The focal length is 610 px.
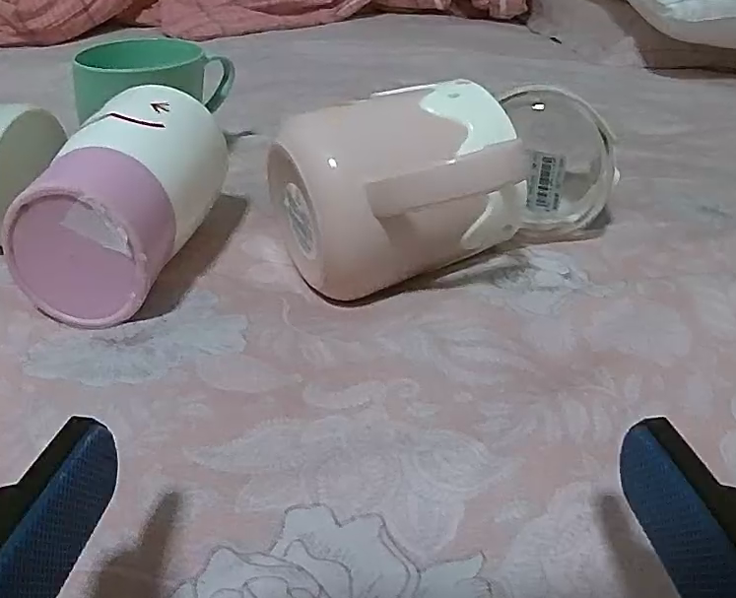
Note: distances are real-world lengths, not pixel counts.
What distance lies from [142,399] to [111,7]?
3.233ft

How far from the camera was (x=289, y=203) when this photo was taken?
10.37 inches

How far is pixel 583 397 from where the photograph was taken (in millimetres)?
186

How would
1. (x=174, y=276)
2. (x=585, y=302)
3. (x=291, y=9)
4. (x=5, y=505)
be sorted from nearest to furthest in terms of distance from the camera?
(x=5, y=505) < (x=585, y=302) < (x=174, y=276) < (x=291, y=9)

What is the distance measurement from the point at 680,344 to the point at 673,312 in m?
0.022

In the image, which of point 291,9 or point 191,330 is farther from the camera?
point 291,9

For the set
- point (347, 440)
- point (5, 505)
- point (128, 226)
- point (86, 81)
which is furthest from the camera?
point (86, 81)

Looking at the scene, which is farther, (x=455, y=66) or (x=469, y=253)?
(x=455, y=66)

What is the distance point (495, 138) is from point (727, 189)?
24.3 cm

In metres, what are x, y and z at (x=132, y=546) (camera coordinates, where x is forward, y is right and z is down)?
(0.133, -0.058, 0.062)

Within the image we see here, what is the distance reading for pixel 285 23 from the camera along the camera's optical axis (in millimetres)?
937

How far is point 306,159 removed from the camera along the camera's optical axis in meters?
0.229

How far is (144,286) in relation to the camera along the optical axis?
21.7 cm

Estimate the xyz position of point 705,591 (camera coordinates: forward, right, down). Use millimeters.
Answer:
(74, 51, 46)

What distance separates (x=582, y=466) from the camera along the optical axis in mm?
161

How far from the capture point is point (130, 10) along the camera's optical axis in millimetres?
949

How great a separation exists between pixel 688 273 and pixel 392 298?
14.4 cm

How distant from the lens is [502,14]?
3.475 ft

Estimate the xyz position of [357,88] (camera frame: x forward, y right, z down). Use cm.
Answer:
(58.8, -1.1, -21.3)

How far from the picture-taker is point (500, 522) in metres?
0.145

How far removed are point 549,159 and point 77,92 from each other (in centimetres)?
29.1

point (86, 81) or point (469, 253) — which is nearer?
point (469, 253)
